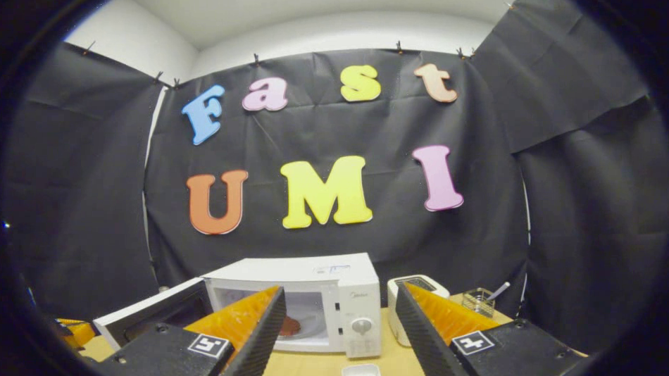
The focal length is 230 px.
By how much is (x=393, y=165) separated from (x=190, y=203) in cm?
86.9

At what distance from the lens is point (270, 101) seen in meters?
0.969

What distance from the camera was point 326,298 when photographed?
429 mm

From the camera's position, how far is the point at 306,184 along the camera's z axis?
904mm

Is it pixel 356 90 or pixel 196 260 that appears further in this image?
pixel 356 90

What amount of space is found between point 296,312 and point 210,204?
59.0cm

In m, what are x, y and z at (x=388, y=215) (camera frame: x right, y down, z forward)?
(0.212, 0.122, 0.859)

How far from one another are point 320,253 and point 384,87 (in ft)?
2.946

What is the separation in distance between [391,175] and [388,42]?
3.319ft

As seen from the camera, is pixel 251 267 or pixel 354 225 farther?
pixel 354 225

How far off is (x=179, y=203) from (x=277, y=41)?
4.523 feet

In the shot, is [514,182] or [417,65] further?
[417,65]

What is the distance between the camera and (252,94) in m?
0.960

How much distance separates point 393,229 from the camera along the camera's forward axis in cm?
84.6

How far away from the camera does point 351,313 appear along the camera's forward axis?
1.292 feet

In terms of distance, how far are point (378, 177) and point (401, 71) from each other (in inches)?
26.14

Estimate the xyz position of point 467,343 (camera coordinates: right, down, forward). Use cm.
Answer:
(5.5, 7.1, 5.9)

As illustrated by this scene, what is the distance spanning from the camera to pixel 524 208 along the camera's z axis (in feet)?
2.511

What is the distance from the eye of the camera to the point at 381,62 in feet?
3.309

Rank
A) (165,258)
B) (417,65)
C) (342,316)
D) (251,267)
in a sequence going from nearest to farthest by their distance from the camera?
(342,316) → (251,267) → (165,258) → (417,65)

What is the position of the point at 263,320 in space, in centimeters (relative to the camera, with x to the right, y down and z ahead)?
(-3.7, 7.9, 9.6)

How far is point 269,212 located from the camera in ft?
2.859

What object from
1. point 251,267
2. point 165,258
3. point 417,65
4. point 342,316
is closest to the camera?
point 342,316
